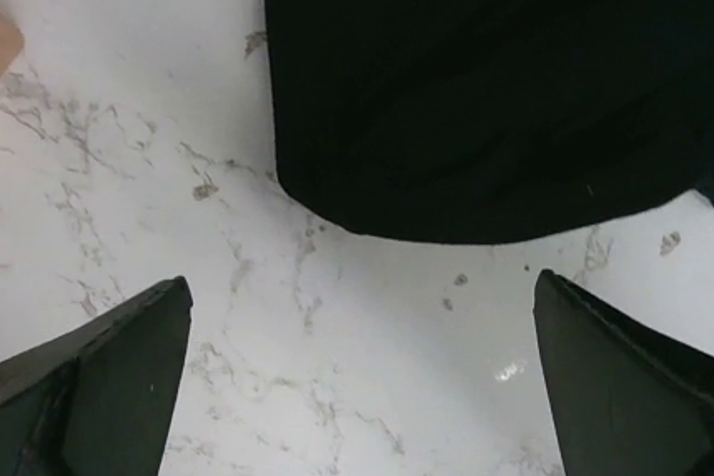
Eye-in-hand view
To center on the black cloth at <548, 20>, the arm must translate right.
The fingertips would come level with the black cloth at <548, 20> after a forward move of 10.5 cm.
